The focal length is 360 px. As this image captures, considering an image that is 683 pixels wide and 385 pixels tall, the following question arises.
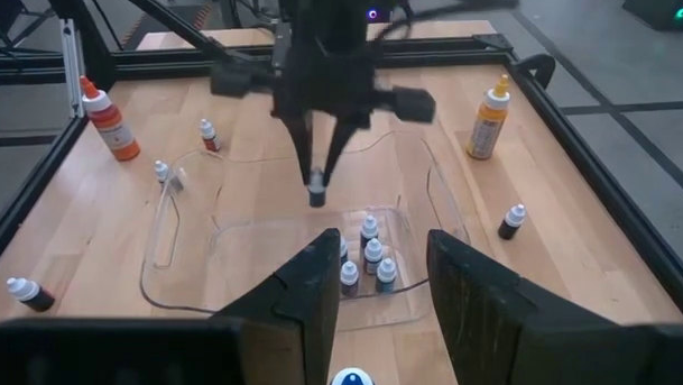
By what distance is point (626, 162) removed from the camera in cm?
181.3

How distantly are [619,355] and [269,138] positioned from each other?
53.5cm

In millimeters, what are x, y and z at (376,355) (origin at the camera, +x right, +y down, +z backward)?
(32, 148, -329)

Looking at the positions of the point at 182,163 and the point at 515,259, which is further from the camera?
the point at 182,163

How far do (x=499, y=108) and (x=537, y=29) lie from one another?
307.3cm

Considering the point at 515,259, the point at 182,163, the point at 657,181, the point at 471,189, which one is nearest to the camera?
the point at 515,259

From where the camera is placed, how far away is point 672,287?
36.4cm

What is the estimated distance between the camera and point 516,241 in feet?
1.35

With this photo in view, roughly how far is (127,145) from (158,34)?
1.300ft

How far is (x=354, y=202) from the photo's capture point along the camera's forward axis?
456 millimetres

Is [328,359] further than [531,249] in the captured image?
No

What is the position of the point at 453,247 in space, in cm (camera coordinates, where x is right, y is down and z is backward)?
(2.8, 1.4, -9.1)

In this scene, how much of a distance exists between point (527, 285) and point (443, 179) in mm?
426

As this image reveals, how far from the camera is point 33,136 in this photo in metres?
1.92

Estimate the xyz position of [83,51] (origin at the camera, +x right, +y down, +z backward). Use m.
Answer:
(-0.421, -0.231, -0.599)

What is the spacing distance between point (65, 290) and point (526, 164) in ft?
1.88

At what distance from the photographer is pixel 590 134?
1.97 metres

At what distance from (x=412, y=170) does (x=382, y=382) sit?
0.897ft

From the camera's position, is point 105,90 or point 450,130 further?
point 105,90

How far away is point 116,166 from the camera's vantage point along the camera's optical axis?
50.6 centimetres

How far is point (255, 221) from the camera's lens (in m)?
0.44

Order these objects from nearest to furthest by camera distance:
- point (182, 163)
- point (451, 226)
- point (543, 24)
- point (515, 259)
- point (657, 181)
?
point (515, 259) → point (451, 226) → point (182, 163) → point (657, 181) → point (543, 24)

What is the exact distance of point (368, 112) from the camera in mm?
299
